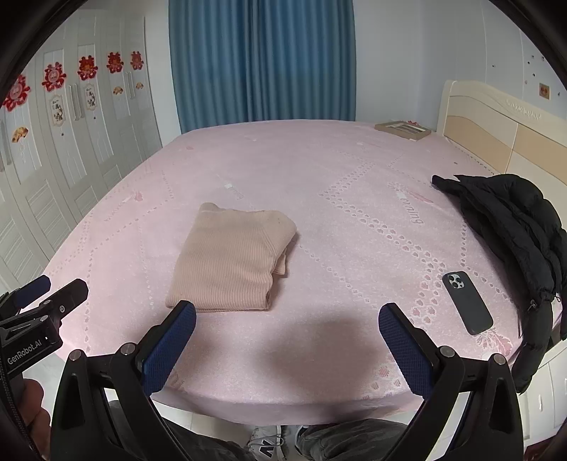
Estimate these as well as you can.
Who's closer to the camera, the spot at pixel (136, 178) or the spot at pixel (212, 183)?
Answer: The spot at pixel (212, 183).
Quick one: the spot at pixel (339, 170) or the spot at pixel (139, 288), which is farther out from the camera?
Answer: The spot at pixel (339, 170).
If I drew a straight line from the spot at pixel (137, 96) to the spot at pixel (212, 183), how long would it be? A rough figure will do. Say it as you would aloud.
Answer: One hundred ninety-three centimetres.
what depth is the spot at pixel (355, 154) at
A rough figure will do. Say it as you would aloud.
Answer: Eighty-four centimetres.
Distance of the spot at pixel (360, 210) from the lens? A rough figure will do. Say it as you would aloud.
Answer: Fifty-three centimetres.
Depth estimate for the spot at pixel (137, 96), please. A rough figure will do. Say it as you would aloud.
Answer: One hundred forty-five centimetres.
